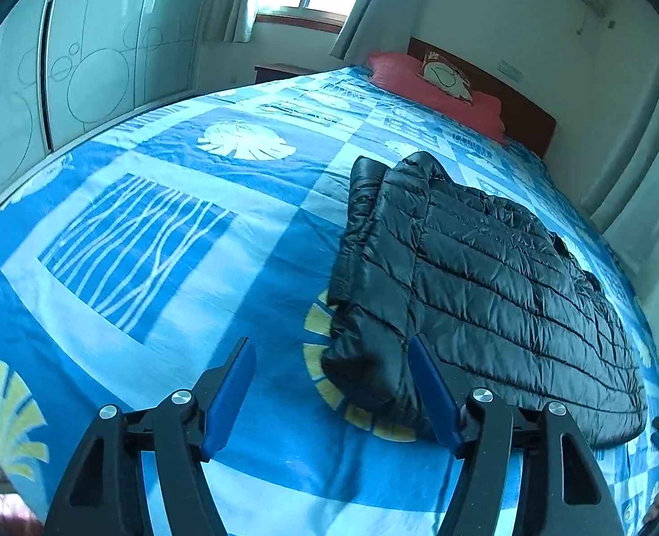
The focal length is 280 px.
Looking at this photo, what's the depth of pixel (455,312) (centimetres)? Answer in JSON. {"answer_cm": 17.0}
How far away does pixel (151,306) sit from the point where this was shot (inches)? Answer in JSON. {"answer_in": 6.3}
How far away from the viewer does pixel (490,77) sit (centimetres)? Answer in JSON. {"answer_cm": 123.4}
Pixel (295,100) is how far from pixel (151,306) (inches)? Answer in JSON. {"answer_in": 24.0}
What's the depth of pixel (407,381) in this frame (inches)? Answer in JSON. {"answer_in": 5.2}
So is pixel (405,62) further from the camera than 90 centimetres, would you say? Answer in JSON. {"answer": true}
